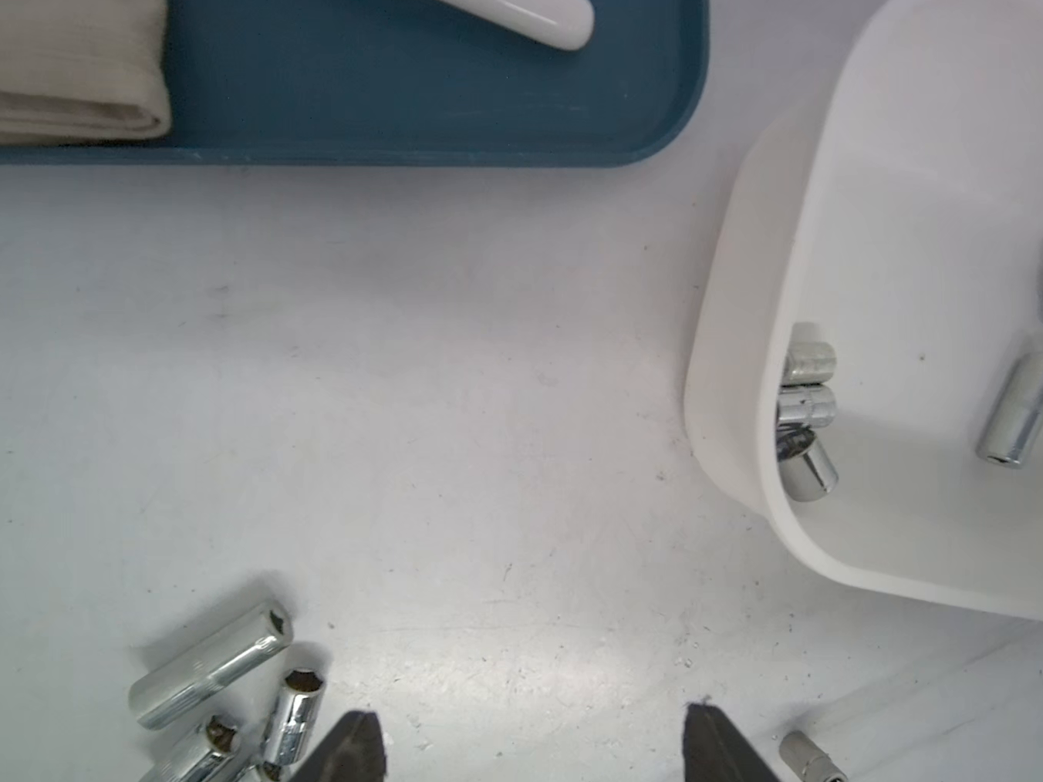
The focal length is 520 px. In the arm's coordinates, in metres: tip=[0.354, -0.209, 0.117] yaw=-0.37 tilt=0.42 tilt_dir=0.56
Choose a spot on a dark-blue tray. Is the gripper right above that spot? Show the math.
Dark-blue tray: at (320, 68)
Where the gripper would land: (441, 541)
Offset right in the image ~ -0.034 m
Offset up in the image ~ 0.146 m
Image right, in the arm's axes = (cos(yaw), sin(yaw)) = (cos(-0.37), sin(-0.37)) = (0.932, -0.362)
Image up, in the arm's axes = (-sin(yaw), cos(yaw)) = (0.362, 0.932)
Move = offset right * image right + offset up * image up = -0.034 * (0.932, -0.362) + 0.146 * (0.362, 0.932) = (0.021, 0.148) m
New position = tip + move = (0.354, -0.209) + (0.021, 0.148) = (0.375, -0.061) m
Length of the move = sqrt(0.021**2 + 0.148**2) = 0.149 m
Lined up (within 0.02 m)? 0.149 >= 0.02, so no
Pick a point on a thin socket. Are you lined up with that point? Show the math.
Thin socket: at (202, 672)
Where the gripper would land: (441, 541)
Offset right in the image ~ -0.078 m
Offset up in the image ~ -0.030 m
Image right, in the arm's axes = (cos(yaw), sin(yaw)) = (cos(-0.37), sin(-0.37)) = (0.932, -0.362)
Image up, in the arm's axes = (-sin(yaw), cos(yaw)) = (0.362, 0.932)
Move = offset right * image right + offset up * image up = -0.078 * (0.932, -0.362) + (-0.030) * (0.362, 0.932) = (-0.084, 0.000) m
New position = tip + move = (0.354, -0.209) + (-0.084, 0.000) = (0.270, -0.209) m
Length of the move = sqrt((-0.084)**2 + 0.000**2) = 0.084 m
Lined up (within 0.02 m)? 0.084 >= 0.02, so no
